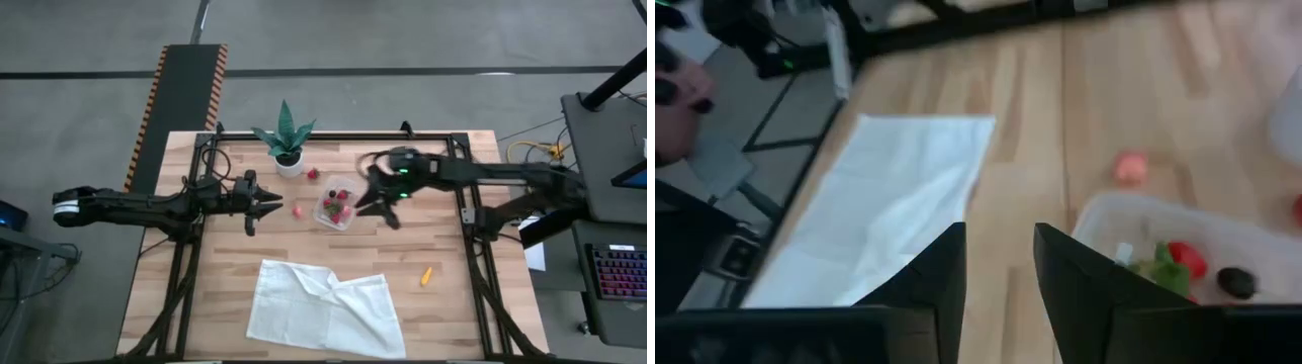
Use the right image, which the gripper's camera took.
* **jaw tips to the dark berry at 1235,281 forward along the gripper's axis (millimeters):** 108
* **the dark berry at 1235,281 offset from gripper (L/R) (millimeters):** right by 184
